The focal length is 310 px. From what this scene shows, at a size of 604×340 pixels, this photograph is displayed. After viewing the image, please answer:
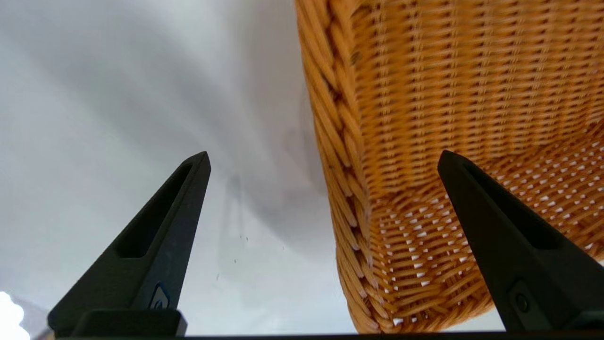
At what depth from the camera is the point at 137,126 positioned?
0.159 m

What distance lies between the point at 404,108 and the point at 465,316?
11.7 cm

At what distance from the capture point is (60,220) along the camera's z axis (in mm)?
165

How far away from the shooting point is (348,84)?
0.292 feet

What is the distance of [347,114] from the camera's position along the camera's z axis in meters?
0.093

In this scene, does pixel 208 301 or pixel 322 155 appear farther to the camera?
pixel 208 301

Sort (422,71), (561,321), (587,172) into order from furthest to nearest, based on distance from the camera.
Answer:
(587,172)
(422,71)
(561,321)

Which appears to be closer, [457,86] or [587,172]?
[457,86]

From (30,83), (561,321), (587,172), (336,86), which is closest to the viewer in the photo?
(561,321)

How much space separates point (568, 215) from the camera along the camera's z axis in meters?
0.186

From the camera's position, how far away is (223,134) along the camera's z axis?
6.84 inches

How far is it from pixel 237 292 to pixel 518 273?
0.619 ft

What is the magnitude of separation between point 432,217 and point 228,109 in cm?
14.1

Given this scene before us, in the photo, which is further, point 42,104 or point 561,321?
point 42,104

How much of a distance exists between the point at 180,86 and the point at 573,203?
0.244m

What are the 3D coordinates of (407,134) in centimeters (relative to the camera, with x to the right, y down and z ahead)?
(6.3, -2.5, 18.8)

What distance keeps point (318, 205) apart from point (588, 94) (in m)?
0.205

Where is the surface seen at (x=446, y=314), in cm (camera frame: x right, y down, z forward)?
(7.1, 7.1, 15.3)

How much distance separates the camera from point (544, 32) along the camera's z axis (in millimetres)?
183

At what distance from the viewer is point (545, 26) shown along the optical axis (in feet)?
0.593

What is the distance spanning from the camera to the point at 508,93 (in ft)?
0.638

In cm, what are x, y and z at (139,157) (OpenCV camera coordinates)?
(-9.1, -0.9, 16.5)

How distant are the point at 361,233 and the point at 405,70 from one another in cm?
10.6
